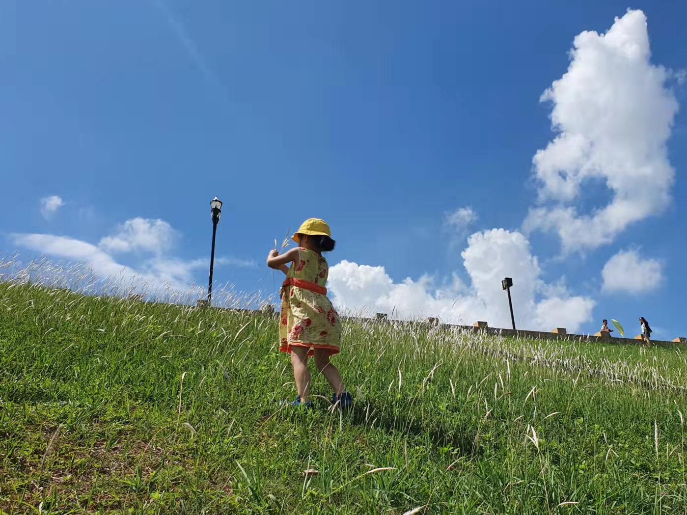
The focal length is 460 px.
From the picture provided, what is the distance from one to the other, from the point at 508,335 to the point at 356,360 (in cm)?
1506

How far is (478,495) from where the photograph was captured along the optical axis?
3043 millimetres

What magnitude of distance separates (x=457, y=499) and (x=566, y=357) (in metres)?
9.31

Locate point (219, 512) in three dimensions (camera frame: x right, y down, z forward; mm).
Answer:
(-750, 1564, 2786)

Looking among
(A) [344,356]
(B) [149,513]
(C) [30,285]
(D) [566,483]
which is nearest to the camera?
(B) [149,513]

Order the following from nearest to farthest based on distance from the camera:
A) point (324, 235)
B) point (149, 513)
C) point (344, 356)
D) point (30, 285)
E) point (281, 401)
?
point (149, 513)
point (281, 401)
point (324, 235)
point (344, 356)
point (30, 285)

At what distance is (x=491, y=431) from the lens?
4.25m

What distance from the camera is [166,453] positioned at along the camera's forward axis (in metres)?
3.41

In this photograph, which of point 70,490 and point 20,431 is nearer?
point 70,490

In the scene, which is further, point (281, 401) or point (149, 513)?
point (281, 401)

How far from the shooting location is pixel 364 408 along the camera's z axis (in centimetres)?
488

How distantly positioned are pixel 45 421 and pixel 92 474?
94 centimetres

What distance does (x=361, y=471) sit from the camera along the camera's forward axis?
11.2 ft

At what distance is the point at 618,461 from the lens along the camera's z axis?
4.08 metres

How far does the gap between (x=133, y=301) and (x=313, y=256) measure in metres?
5.82

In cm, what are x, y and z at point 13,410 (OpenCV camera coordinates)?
(-263, 123, 379)

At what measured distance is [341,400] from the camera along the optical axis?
4381 mm

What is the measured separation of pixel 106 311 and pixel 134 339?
6.45ft

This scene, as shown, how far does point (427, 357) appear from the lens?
7.76 metres

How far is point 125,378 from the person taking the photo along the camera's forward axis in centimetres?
481

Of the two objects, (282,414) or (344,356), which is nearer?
(282,414)

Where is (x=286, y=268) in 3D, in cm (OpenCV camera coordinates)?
(-61, 14, 507)

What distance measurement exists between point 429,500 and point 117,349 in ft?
15.2
